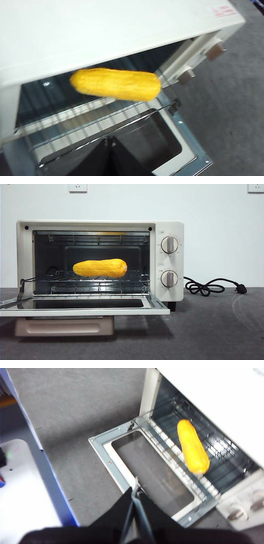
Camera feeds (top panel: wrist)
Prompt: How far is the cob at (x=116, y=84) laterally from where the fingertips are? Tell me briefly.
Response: Looks like 0.007 meters right.

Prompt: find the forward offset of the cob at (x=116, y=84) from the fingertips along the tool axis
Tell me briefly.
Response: About 0.179 meters.

